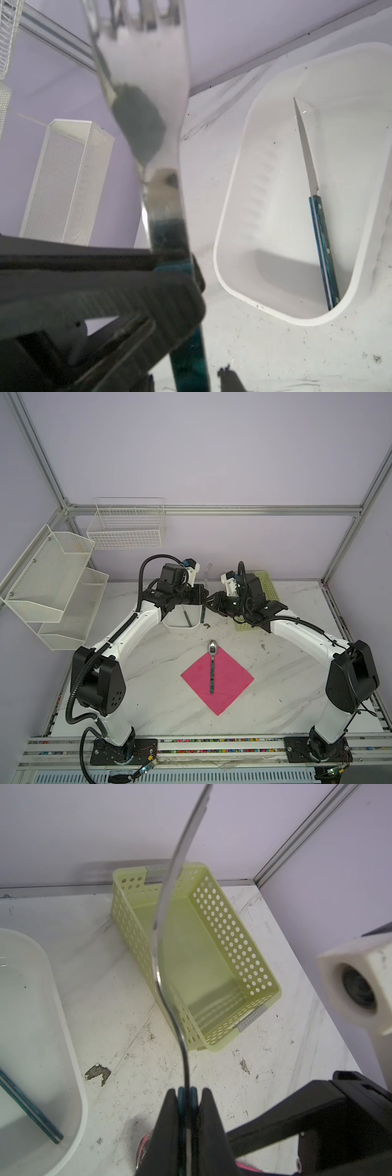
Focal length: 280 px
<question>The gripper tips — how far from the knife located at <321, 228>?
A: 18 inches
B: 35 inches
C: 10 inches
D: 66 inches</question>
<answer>C: 10 inches</answer>
